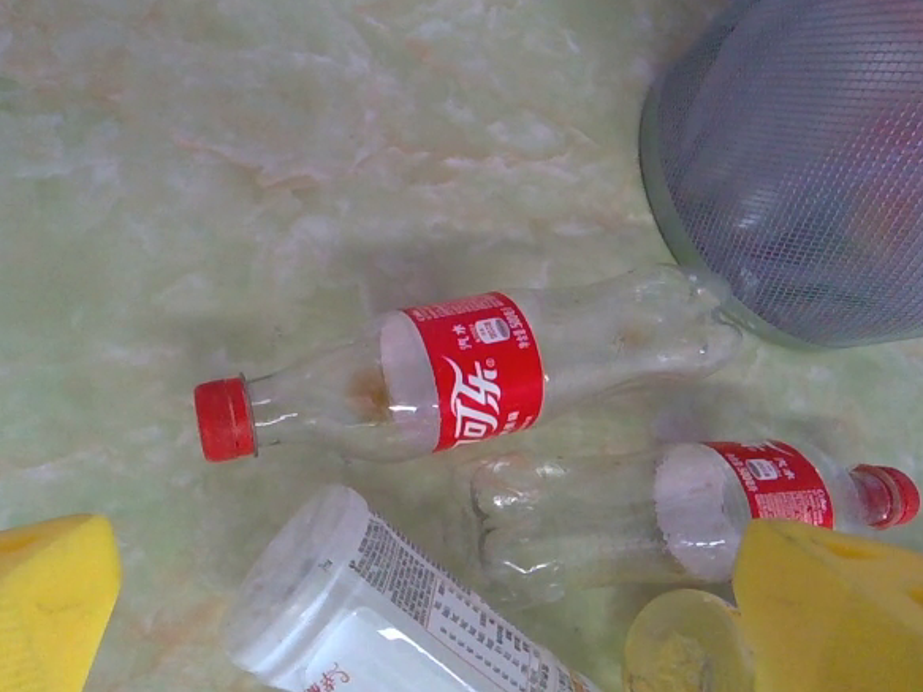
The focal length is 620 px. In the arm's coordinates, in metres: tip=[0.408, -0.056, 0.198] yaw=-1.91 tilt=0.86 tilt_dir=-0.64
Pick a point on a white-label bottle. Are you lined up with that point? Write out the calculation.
White-label bottle: at (387, 616)
Going straight down, the gripper lands at: (300, 505)
Offset right in the image ≈ 0.027 m
Offset up in the image ≈ -0.034 m
Image right, in the arm's axes = (cos(yaw), sin(yaw)) = (cos(-1.91), sin(-1.91)) = (-0.333, -0.943)
Image up, in the arm's axes = (-sin(yaw), cos(yaw)) = (0.943, -0.333)
Move = offset right × image right + offset up × image up = 0.027 × (-0.333, -0.943) + (-0.034) × (0.943, -0.333) = (-0.041, -0.014) m
Goal = tip + move = (0.408, -0.056) + (-0.041, -0.014) = (0.367, -0.070) m
Length of the move = √((-0.041)² + (-0.014)²) = 0.043 m
Lined up (within 0.02 m)? 0.043 ≥ 0.02, so no
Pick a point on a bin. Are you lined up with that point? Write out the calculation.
Bin: at (814, 157)
Going straight down, the gripper lands at: (300, 505)
Offset right in the image ≈ 0.198 m
Offset up in the image ≈ 0.144 m
Image right, in the arm's axes = (cos(yaw), sin(yaw)) = (cos(-1.91), sin(-1.91)) = (-0.333, -0.943)
Image up, in the arm's axes = (-sin(yaw), cos(yaw)) = (0.943, -0.333)
Move = offset right × image right + offset up × image up = 0.198 × (-0.333, -0.943) + 0.144 × (0.943, -0.333) = (0.070, -0.235) m
Goal = tip + move = (0.408, -0.056) + (0.070, -0.235) = (0.478, -0.291) m
Length of the move = √(0.070² + (-0.235)²) = 0.245 m
Lined up (within 0.02 m)? 0.245 ≥ 0.02, so no
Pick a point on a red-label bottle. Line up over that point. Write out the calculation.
Red-label bottle: at (466, 379)
Going straight down, the gripper lands at: (300, 505)
Offset right in the image ≈ 0.056 m
Offset up in the image ≈ 0.046 m
Image right, in the arm's axes = (cos(yaw), sin(yaw)) = (cos(-1.91), sin(-1.91)) = (-0.333, -0.943)
Image up, in the arm's axes = (-sin(yaw), cos(yaw)) = (0.943, -0.333)
Move = offset right × image right + offset up × image up = 0.056 × (-0.333, -0.943) + 0.046 × (0.943, -0.333) = (0.025, -0.068) m
Goal = tip + move = (0.408, -0.056) + (0.025, -0.068) = (0.433, -0.124) m
Length of the move = √(0.025² + (-0.068)²) = 0.072 m
Lined up before moving (within 0.02 m)? 0.072 ≥ 0.02, so no
